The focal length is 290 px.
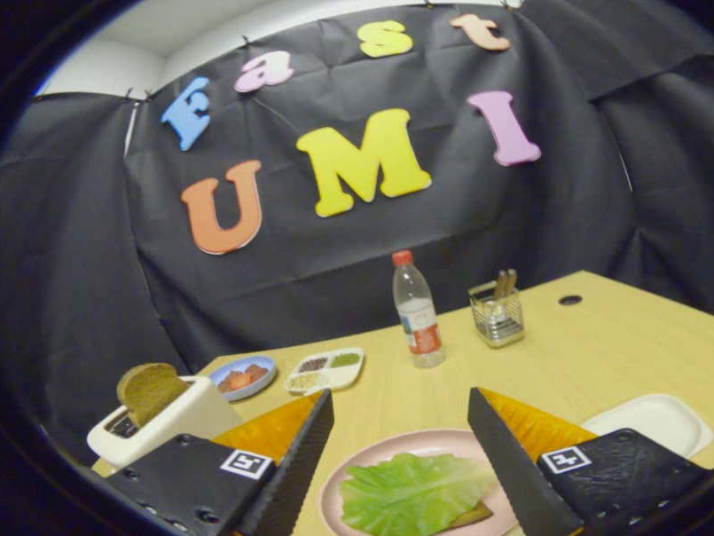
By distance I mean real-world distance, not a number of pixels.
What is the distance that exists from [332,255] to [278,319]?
0.970 ft

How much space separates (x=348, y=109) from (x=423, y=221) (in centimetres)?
49.0

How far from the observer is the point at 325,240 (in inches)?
33.48

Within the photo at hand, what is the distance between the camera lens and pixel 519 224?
2.562ft

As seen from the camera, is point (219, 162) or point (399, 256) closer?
point (399, 256)

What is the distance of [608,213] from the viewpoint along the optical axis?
66.0cm

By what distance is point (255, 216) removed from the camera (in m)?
0.861

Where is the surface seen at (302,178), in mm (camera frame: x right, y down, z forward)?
(-179, -313, 839)

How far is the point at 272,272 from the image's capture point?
34.26 inches

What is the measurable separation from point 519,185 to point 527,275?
342 millimetres

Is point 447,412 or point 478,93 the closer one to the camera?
point 447,412

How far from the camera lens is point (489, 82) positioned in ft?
2.274

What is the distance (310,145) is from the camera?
82.1 centimetres

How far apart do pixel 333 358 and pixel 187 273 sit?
0.639 metres

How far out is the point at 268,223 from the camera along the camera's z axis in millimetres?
860

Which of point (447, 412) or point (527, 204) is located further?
point (527, 204)

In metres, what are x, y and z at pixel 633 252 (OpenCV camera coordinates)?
(0.954, -0.063, 0.641)
